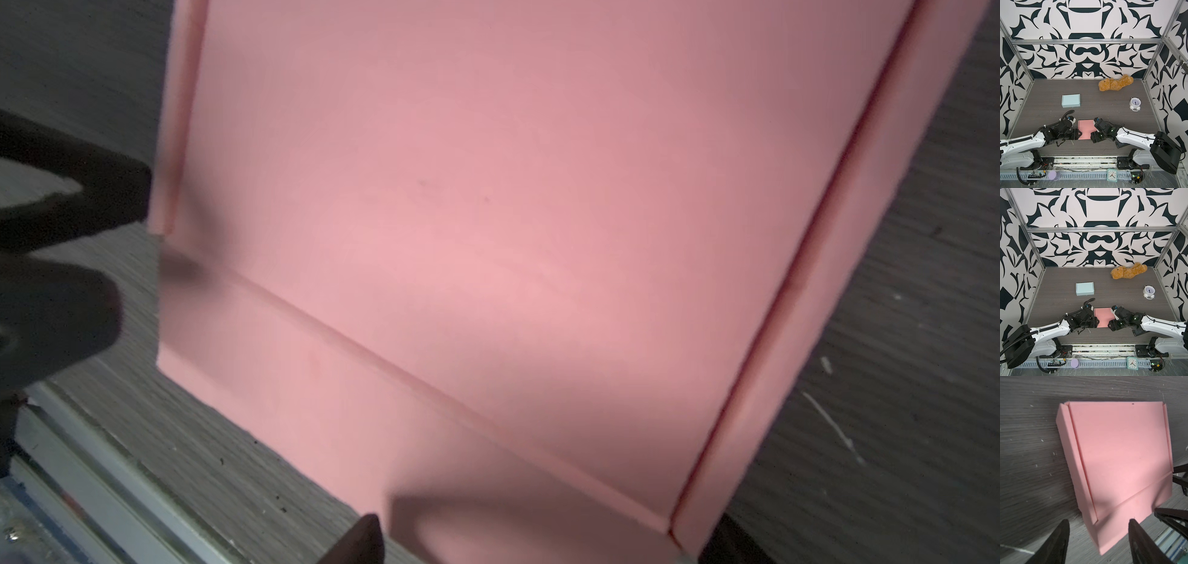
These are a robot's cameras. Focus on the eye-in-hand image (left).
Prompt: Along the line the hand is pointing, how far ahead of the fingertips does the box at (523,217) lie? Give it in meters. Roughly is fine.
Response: 0.01 m

